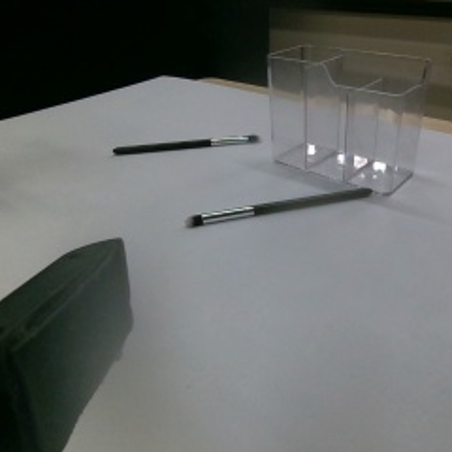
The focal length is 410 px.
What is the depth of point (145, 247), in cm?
29.4
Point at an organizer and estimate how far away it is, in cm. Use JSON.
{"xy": [347, 93], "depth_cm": 31.9}
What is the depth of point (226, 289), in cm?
25.6
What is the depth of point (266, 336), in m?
0.223
